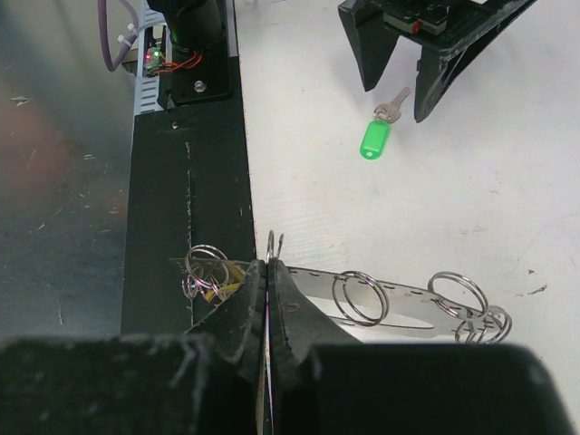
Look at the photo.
front-most of pixel (x=180, y=279), pixel (x=129, y=109) ... pixel (x=180, y=279)
depth of pixel (x=548, y=148) ... 391 mm
depth to pixel (x=497, y=255) ... 350 mm
distance camera to pixel (x=403, y=84) ... 435 mm
